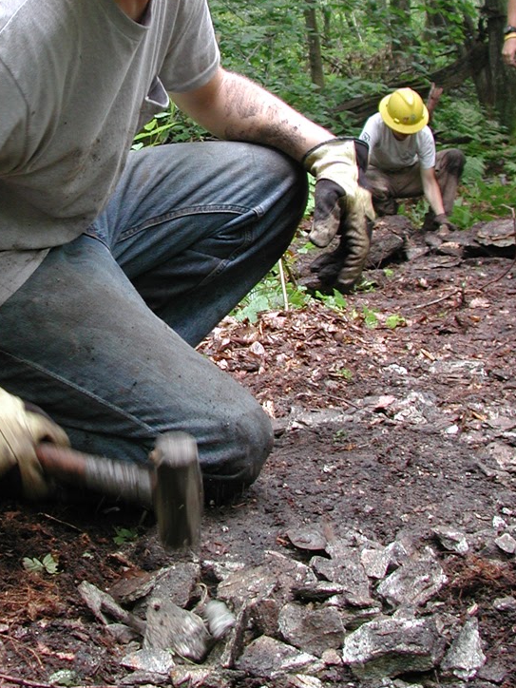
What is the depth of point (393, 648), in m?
1.674
